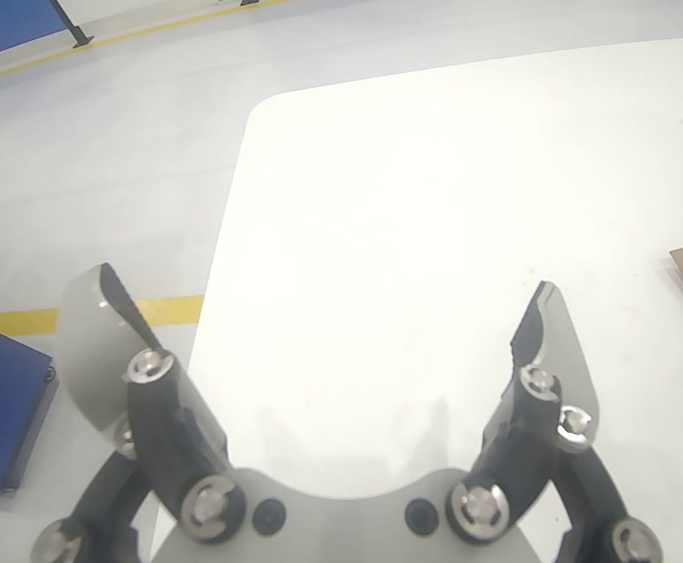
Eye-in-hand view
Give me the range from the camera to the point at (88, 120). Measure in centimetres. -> Roughly 206.5 cm.
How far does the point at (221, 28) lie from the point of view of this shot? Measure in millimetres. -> Roughly 2444 mm.
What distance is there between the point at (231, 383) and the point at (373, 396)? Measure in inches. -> Roughly 4.6 in.
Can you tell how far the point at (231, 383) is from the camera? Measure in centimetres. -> Roughly 29.7 cm.
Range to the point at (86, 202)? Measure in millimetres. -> Roughly 1599 mm.
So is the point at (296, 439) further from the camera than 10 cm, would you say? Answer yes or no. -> Yes.
